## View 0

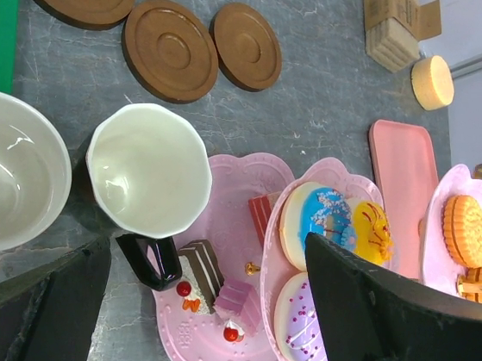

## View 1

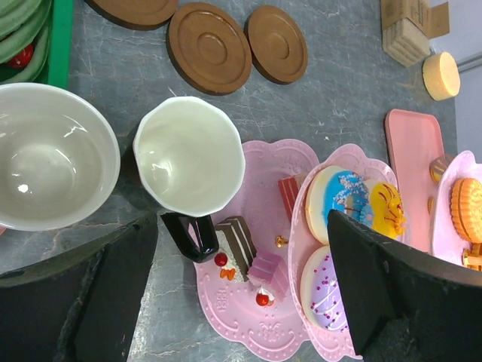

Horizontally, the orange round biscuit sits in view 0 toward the right.
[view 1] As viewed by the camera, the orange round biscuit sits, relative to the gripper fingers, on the right.
